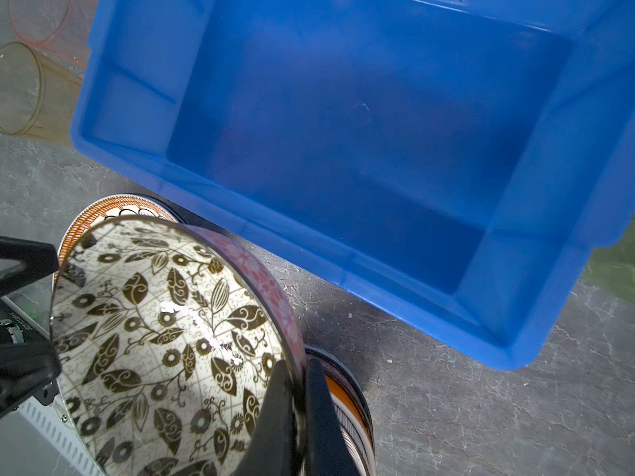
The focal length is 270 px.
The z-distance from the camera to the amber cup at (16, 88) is 23.0 centimeters.
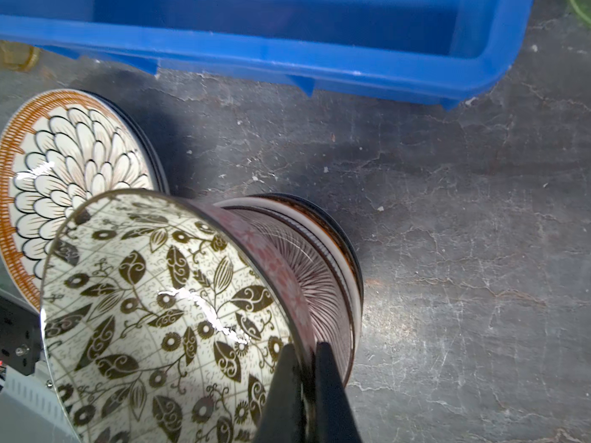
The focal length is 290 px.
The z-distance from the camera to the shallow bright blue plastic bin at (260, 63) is 13.8 centimeters.
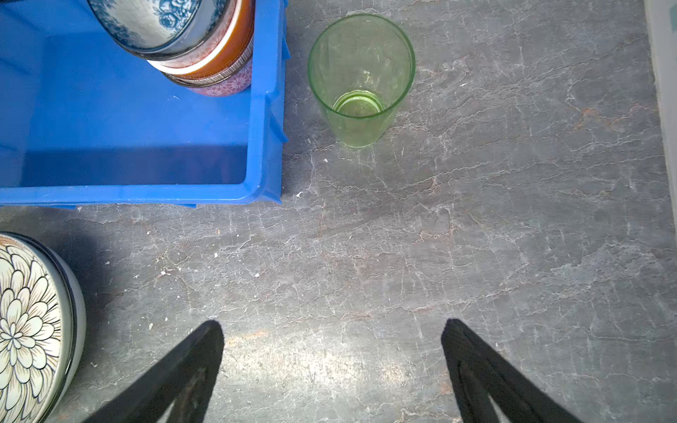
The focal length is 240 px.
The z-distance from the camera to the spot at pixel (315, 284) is 25.4 centimeters.
